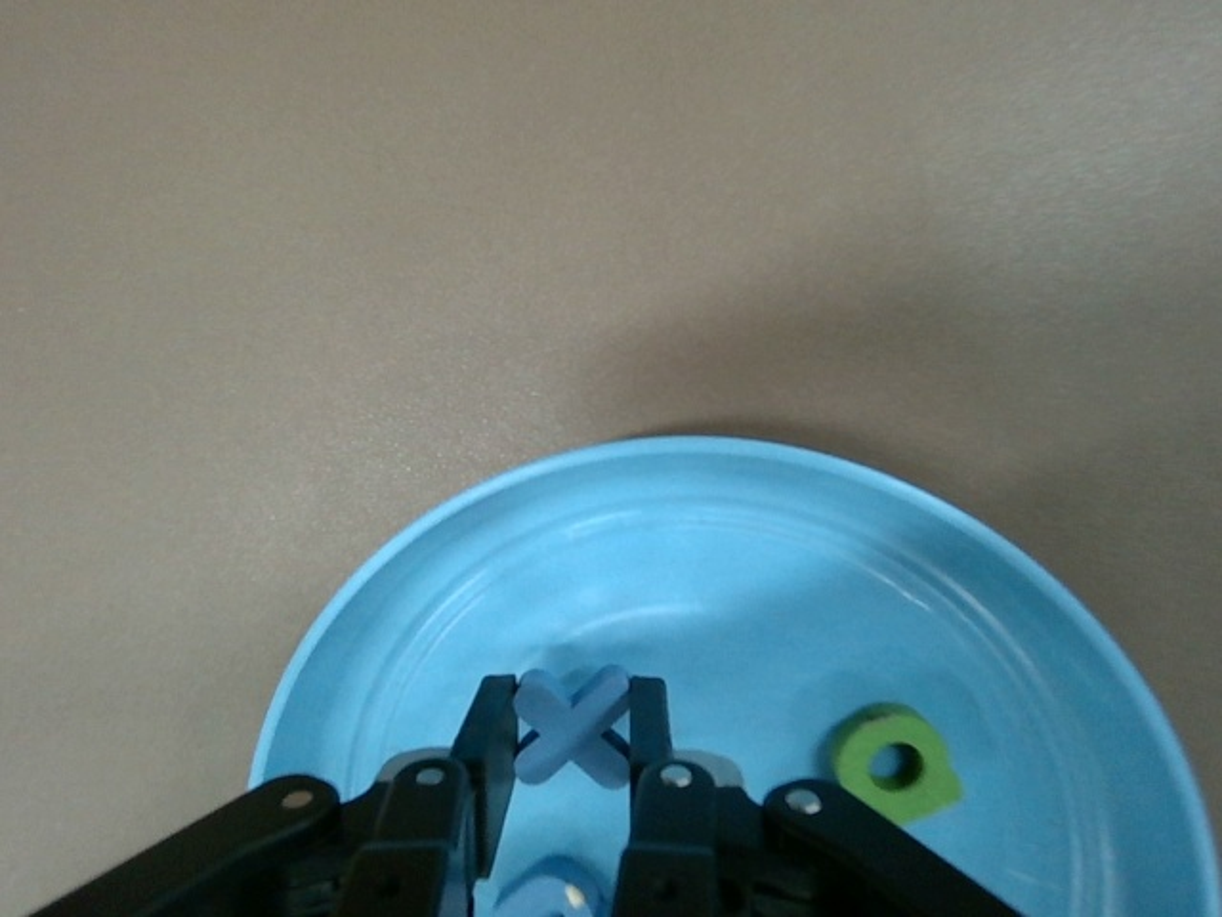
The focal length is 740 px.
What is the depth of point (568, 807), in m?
0.177
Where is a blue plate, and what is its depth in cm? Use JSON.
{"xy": [791, 583], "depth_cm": 16.4}
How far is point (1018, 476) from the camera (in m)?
0.162
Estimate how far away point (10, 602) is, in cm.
19.8
